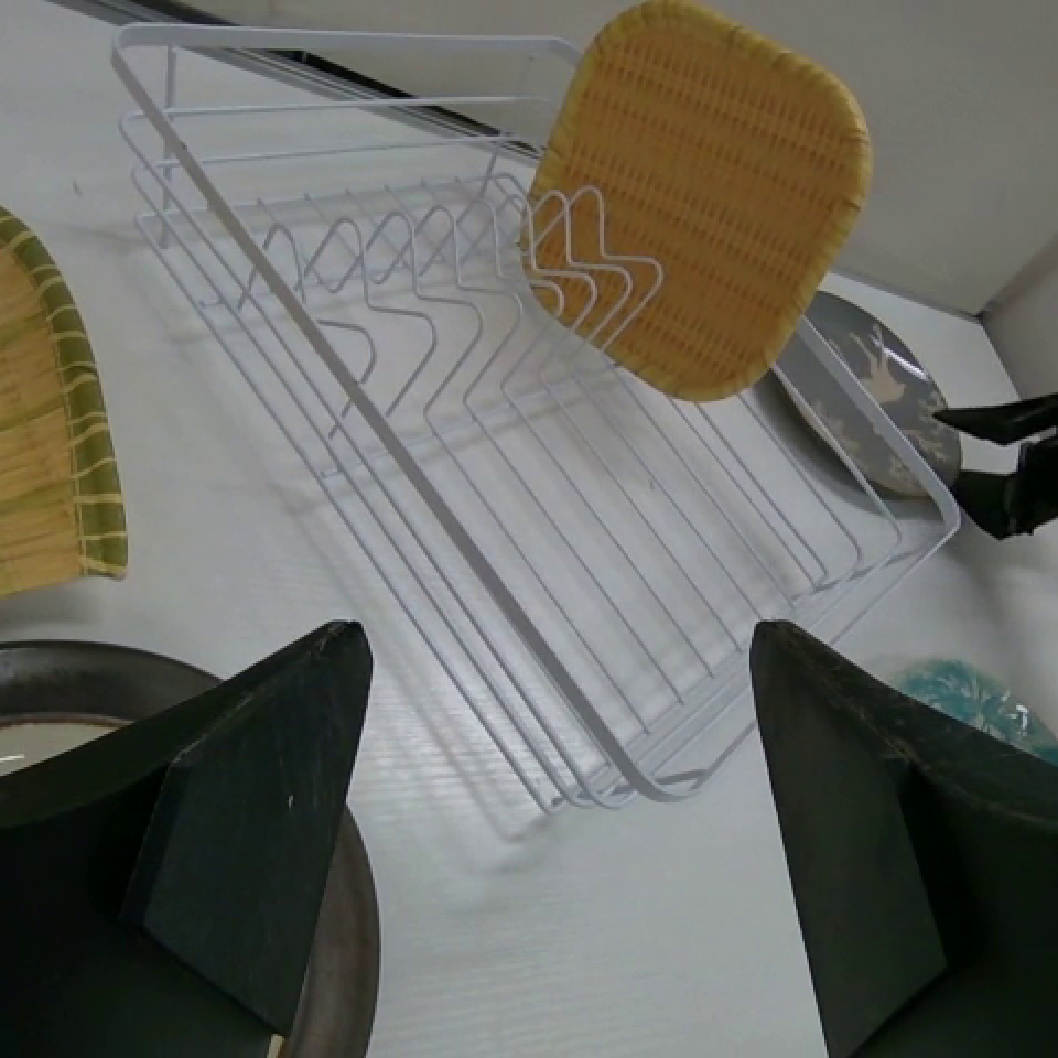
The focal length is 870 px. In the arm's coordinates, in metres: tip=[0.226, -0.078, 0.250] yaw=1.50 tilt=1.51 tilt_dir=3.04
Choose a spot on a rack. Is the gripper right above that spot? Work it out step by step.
Rack: at (587, 538)
Going straight down, the gripper lands at: (268, 910)
Offset right in the image ≈ 0.138 m
Offset up in the image ≈ 0.218 m
Image right, in the arm's axes = (cos(yaw), sin(yaw)) = (cos(1.50), sin(1.50)) = (0.071, 0.997)
Image up, in the arm's axes = (-sin(yaw), cos(yaw)) = (-0.997, 0.071)
Move = offset right * image right + offset up * image up = 0.138 * (0.071, 0.997) + 0.218 * (-0.997, 0.071) = (-0.208, 0.153) m
Target = tip + move = (0.226, -0.078) + (-0.208, 0.153) = (0.018, 0.075) m
Length of the move = sqrt((-0.208)^2 + 0.153^2) = 0.258 m
Lined up (within 0.02 m)? 0.258 >= 0.02, so no
